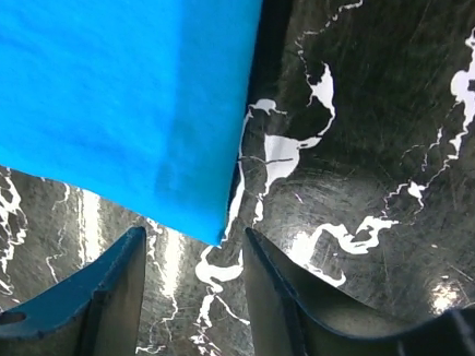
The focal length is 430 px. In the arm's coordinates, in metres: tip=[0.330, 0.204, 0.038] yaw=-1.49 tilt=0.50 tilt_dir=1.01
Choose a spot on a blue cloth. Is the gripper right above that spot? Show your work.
Blue cloth: pixel (75, 50)
Spot straight below the gripper: (209, 211)
Gap right in the image ≈ -0.053 m
Gap up in the image ≈ 0.054 m
Image right, in the arm's axes = (cos(yaw), sin(yaw)) = (cos(-1.49), sin(-1.49)) = (0.081, -0.997)
Image up, in the arm's axes = (-sin(yaw), cos(yaw)) = (0.997, 0.081)
Move = gap right × image right + gap up × image up = -0.053 × (0.081, -0.997) + 0.054 × (0.997, 0.081) = (0.050, 0.057) m
Goal = tip + move = (0.330, 0.204) + (0.050, 0.057) = (0.380, 0.261) m
Distance to move = √(0.050² + 0.057²) = 0.076 m
Lined up (within 0.02 m)? 0.076 ≥ 0.02, so no
